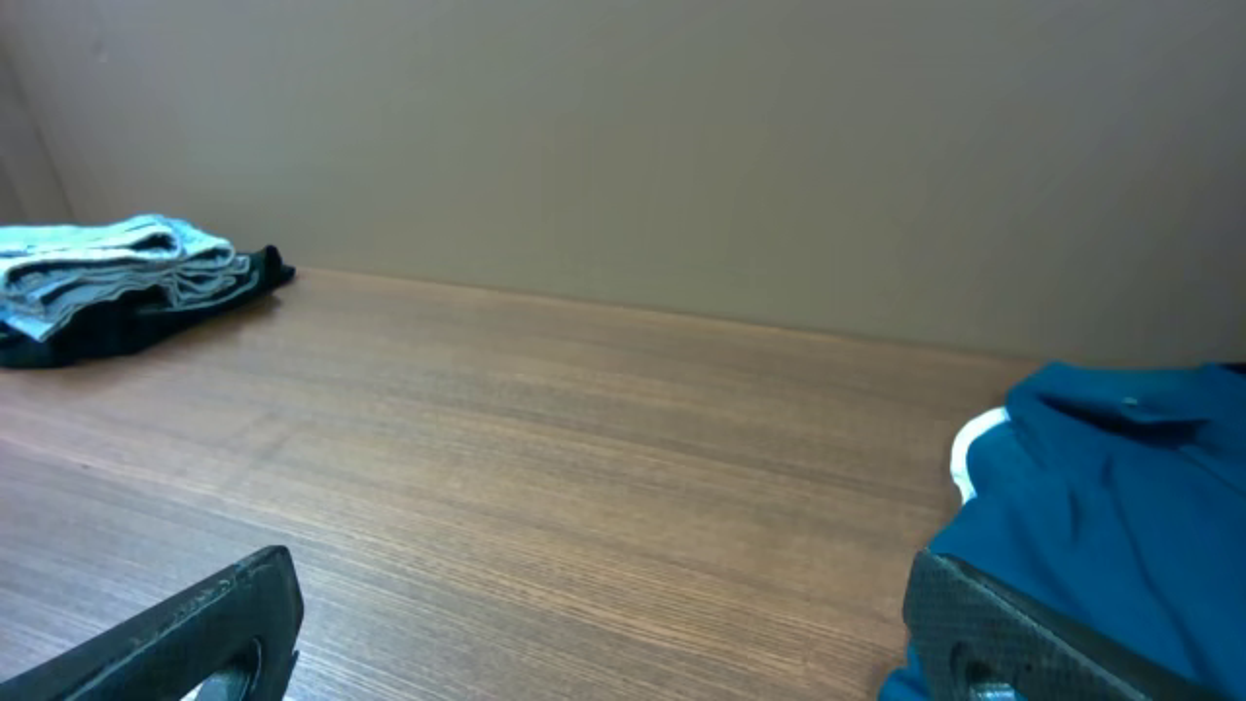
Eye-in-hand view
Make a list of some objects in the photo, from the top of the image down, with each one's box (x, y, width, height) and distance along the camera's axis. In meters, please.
folded light blue jeans: [0, 214, 249, 127], 0.519 m
black folded cloth: [0, 245, 296, 123], 0.574 m
blue fabric garment: [931, 364, 315, 333], 0.365 m

